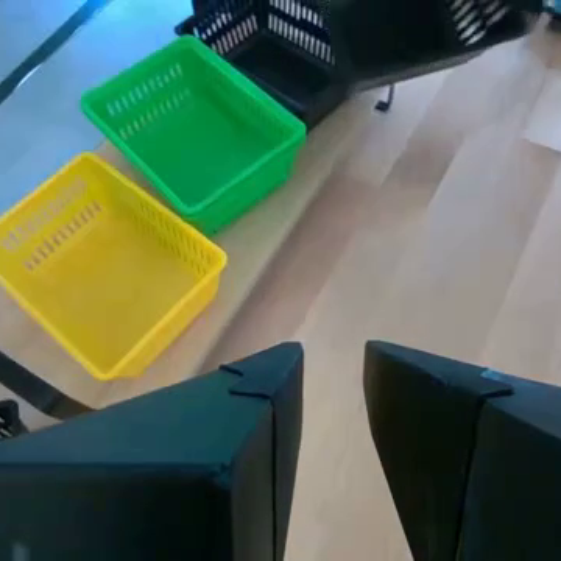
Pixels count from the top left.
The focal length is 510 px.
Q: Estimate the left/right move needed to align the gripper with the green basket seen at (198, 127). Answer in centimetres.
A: 9.1 centimetres left
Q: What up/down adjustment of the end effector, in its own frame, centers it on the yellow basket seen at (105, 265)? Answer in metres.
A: 0.071 metres down
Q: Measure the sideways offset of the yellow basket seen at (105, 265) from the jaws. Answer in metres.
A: 0.160 metres left
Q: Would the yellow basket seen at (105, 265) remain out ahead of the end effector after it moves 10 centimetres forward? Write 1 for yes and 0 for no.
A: 1
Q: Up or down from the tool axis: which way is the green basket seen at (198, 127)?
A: Up
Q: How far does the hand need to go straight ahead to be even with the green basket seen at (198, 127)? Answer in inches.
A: Around 15.3 inches
